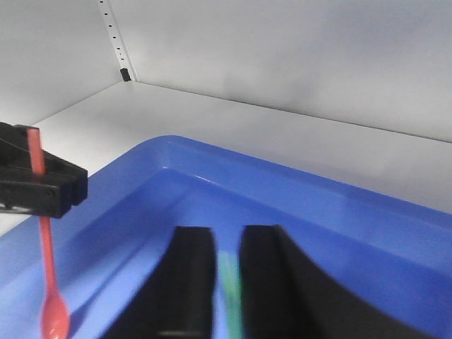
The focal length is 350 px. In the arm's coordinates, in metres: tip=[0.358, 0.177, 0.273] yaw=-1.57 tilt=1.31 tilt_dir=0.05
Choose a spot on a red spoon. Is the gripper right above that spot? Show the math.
Red spoon: pixel (55, 319)
Going straight down, the gripper lands at: (233, 271)
Error right in the picture: about -0.132 m
Error up in the picture: about 0.044 m, after correcting for the viewing angle (in raw pixels, the point is below the landing spot)
Picture right, in the arm's axes = (cos(yaw), sin(yaw)) = (cos(-1.57), sin(-1.57)) = (0.001, -1.000)
Picture up, in the arm's axes = (-sin(yaw), cos(yaw)) = (1.000, 0.001)
Move = error right * picture right + error up * picture up = -0.132 * (0.001, -1.000) + 0.044 * (1.000, 0.001) = (0.044, 0.132) m
Goal = tip + move = (0.358, 0.177) + (0.044, 0.132) = (0.402, 0.309) m
Length of the move = sqrt(0.044^2 + 0.132^2) = 0.139 m
Lined up (within 0.02 m)? 0.139 >= 0.02, so no
